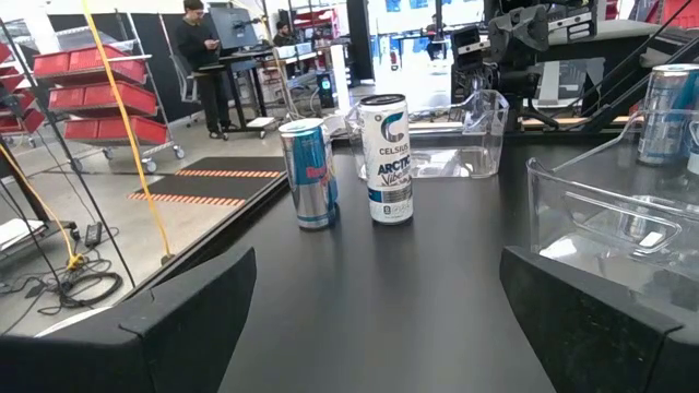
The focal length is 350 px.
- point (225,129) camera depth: 4.387 metres
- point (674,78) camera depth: 0.479 metres
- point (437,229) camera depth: 0.433 metres
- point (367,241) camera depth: 0.433 metres
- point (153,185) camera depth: 3.271 metres
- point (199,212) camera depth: 2.599 metres
